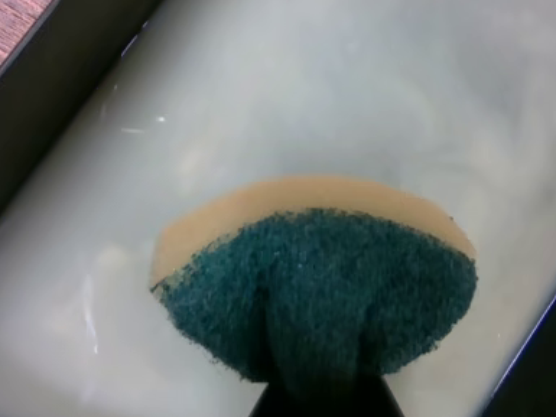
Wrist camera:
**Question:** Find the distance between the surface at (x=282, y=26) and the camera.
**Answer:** 142 mm

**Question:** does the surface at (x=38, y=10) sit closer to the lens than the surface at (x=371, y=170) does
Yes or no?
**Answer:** yes

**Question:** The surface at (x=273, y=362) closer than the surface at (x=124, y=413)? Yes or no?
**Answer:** yes

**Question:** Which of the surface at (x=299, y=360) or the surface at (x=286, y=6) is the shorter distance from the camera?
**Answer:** the surface at (x=299, y=360)

